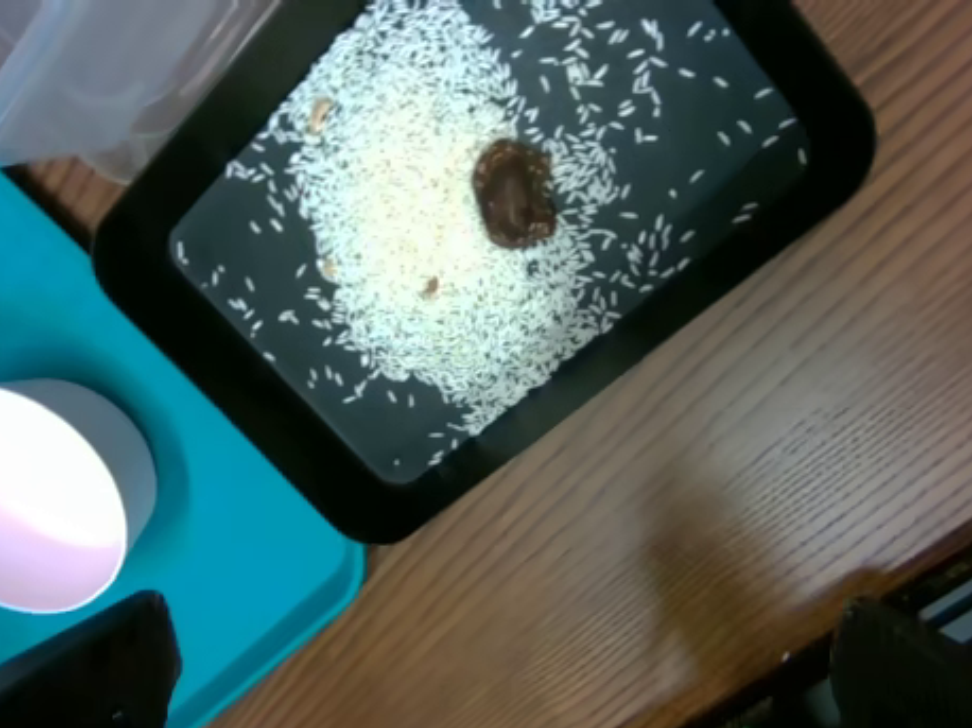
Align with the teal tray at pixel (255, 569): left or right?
Left

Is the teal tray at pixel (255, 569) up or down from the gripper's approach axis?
Down

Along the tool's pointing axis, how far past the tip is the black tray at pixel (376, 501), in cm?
21.2 centimeters

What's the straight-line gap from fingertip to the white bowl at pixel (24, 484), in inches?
14.7 inches

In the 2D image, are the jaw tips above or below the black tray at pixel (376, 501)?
Below

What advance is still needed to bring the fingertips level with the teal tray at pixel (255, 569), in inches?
9.0 inches

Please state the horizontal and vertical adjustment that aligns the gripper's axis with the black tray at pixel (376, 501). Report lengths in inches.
2.5 inches left and 4.9 inches down

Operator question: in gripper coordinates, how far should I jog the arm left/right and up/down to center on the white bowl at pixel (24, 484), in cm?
25.7 centimeters left and 13.2 centimeters down

